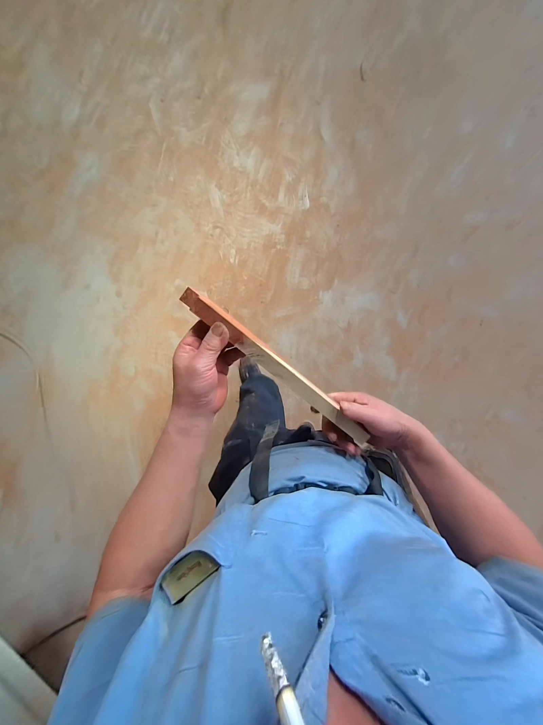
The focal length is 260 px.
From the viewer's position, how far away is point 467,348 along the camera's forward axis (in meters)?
1.280

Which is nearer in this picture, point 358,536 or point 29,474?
point 358,536

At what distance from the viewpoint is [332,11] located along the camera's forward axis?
1.316 m

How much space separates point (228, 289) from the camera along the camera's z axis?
1337 mm

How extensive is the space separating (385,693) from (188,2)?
234.7 cm

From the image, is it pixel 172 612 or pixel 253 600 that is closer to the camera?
pixel 253 600

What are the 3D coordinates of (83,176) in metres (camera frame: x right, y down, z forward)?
(-0.966, -0.956, 1.345)

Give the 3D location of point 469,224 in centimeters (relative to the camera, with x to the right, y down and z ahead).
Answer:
(95.2, -66.6, 126.0)

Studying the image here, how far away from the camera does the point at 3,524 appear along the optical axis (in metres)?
1.301

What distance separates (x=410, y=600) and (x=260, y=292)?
126.0 centimetres

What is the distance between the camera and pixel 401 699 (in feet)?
0.436

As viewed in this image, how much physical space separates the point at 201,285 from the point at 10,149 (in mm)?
1186

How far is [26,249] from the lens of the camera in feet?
4.351

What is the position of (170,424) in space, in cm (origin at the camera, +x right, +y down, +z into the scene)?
(-12.1, 7.4, 31.3)

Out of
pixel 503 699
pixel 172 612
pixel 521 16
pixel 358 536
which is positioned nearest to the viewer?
pixel 503 699

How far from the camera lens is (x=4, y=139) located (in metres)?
1.330

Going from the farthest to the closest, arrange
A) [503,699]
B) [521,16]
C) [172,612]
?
[521,16]
[172,612]
[503,699]

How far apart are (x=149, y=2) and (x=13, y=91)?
0.839m

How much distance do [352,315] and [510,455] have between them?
1.090 m

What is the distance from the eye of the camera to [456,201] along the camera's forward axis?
4.128ft

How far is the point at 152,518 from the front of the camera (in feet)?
0.991

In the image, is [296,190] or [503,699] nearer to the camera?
[503,699]

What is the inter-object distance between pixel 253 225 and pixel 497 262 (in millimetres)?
1213
